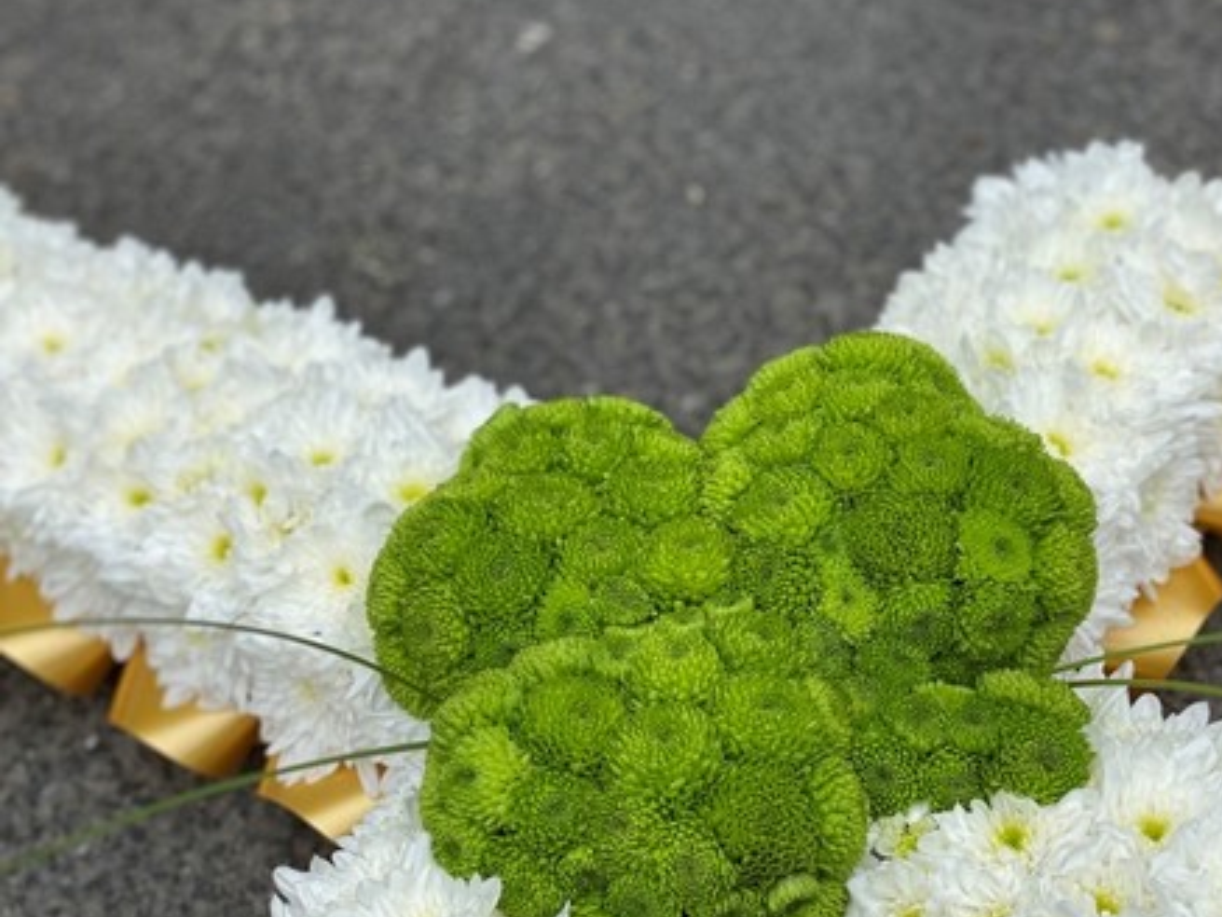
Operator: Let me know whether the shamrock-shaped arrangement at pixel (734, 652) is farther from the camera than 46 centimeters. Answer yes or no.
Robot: Yes.
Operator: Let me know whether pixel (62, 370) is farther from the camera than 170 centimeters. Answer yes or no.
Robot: No.
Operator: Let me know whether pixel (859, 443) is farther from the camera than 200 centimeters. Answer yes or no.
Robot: No.
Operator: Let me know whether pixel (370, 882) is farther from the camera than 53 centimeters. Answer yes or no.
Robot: Yes.
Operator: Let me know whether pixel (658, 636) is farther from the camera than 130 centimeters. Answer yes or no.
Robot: No.
